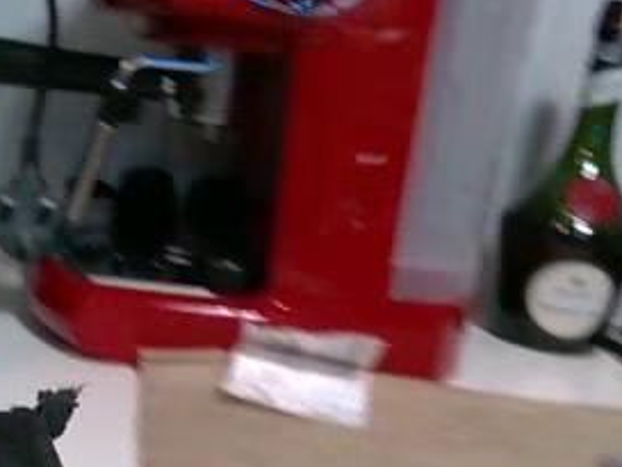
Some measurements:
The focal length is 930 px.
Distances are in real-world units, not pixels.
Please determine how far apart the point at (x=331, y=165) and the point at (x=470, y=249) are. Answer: About 9.8 cm.
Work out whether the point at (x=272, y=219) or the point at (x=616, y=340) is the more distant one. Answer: The point at (x=616, y=340).
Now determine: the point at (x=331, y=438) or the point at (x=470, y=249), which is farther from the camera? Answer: The point at (x=470, y=249).
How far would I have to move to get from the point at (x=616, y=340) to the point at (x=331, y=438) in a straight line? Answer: About 32.9 cm.
